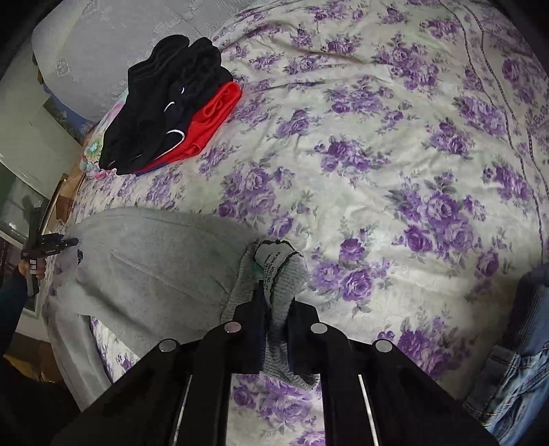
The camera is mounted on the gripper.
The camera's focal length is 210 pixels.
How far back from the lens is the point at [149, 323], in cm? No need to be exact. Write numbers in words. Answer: Seventeen centimetres
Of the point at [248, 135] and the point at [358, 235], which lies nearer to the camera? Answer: The point at [358, 235]
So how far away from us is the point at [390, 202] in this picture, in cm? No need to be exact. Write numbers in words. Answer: Thirteen centimetres
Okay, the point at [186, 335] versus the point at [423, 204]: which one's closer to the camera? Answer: The point at [423, 204]
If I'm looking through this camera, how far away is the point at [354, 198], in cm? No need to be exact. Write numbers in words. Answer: Fifteen centimetres
